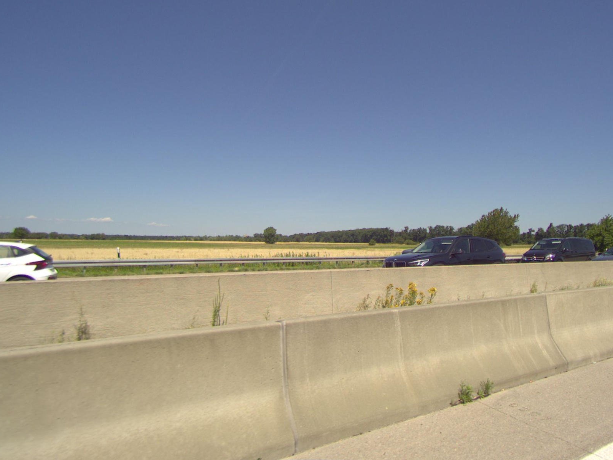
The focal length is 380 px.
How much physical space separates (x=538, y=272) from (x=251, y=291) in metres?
6.76

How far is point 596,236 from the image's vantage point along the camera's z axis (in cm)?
5284

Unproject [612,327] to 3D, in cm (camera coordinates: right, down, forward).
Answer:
(426, 131, 512)

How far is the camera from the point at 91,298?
4.11m

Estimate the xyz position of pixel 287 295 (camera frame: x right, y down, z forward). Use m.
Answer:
(-0.26, 0.88, 5.24)

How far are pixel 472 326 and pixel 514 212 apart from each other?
233 feet

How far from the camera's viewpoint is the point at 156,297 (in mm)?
4417

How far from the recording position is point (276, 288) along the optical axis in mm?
5168

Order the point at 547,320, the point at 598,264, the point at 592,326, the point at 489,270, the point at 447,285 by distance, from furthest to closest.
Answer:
the point at 598,264 > the point at 489,270 > the point at 447,285 > the point at 592,326 > the point at 547,320

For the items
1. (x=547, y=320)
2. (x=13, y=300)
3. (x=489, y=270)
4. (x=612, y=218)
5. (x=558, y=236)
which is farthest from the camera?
(x=612, y=218)

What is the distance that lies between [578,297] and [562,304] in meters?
0.41

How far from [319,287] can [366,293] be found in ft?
2.86

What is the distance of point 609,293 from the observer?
5326 millimetres

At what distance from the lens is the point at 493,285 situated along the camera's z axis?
7.45 meters

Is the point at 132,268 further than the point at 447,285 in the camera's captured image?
Yes

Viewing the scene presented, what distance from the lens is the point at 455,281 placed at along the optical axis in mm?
6907

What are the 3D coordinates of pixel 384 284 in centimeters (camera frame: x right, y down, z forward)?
(124, 84, 599)

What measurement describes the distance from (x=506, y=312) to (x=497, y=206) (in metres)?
72.3

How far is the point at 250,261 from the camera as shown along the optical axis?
25.7 meters

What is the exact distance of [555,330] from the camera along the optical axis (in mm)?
4585

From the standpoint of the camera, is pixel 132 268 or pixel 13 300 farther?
pixel 132 268

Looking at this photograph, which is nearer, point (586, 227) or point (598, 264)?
point (598, 264)

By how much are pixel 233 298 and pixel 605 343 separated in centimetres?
490
